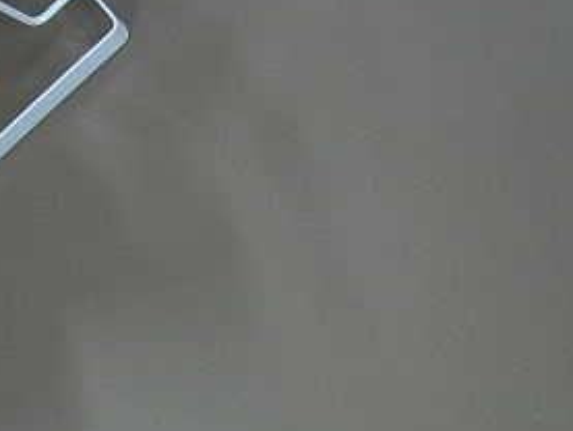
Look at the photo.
[INFO] the surface at (x=48, y=214) camera range: 0.416 meters.
[INFO] camera depth of the surface at (x=505, y=257): 0.381 meters.
[INFO] the surface at (x=40, y=231) distance from viewpoint: 0.415 meters.
[INFO] depth at the surface at (x=423, y=355): 0.382 meters.
[INFO] depth reading for the surface at (x=514, y=257): 0.381 meters.
[INFO] distance from camera to the surface at (x=145, y=73): 0.416 meters.
[INFO] the surface at (x=423, y=355)–the surface at (x=218, y=32) distance: 0.160 meters.
